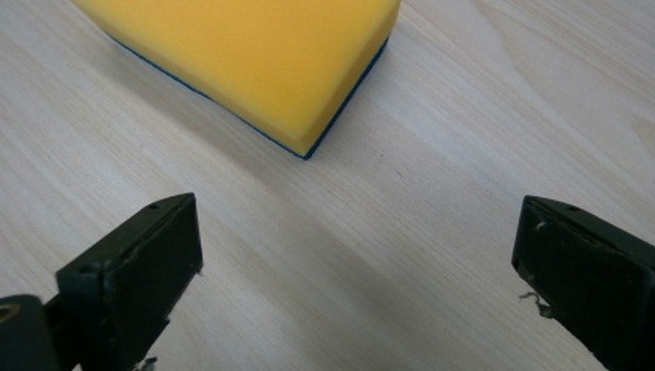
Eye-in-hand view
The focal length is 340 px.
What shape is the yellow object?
It looks like a rectangular block with a corner pointing toward the gripper.
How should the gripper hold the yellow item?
Squeeze gently by its sides.
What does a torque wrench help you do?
It helps you tighten a bolt or nut to a specific torque.
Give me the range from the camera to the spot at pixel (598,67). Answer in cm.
Around 14.8 centimeters
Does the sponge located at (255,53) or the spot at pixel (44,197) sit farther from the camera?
The spot at pixel (44,197)
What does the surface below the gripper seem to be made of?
It seems to be made of light wood or a wood-look laminate.
